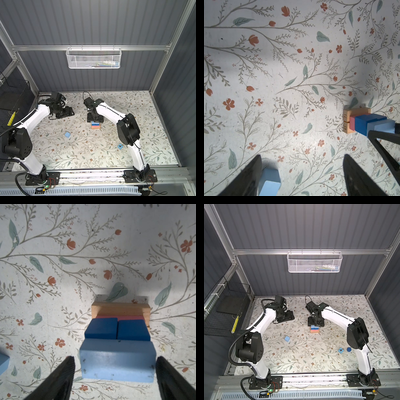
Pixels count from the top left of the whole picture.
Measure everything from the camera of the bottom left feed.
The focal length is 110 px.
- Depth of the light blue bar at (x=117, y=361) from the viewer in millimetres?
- 84 millimeters
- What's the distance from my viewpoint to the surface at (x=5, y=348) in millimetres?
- 222 millimeters
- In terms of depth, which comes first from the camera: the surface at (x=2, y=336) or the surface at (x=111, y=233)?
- the surface at (x=111, y=233)
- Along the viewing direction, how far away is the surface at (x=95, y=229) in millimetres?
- 129 millimeters
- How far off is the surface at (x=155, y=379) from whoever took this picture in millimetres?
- 174 millimeters
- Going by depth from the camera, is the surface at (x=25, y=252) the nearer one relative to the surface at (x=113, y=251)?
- no
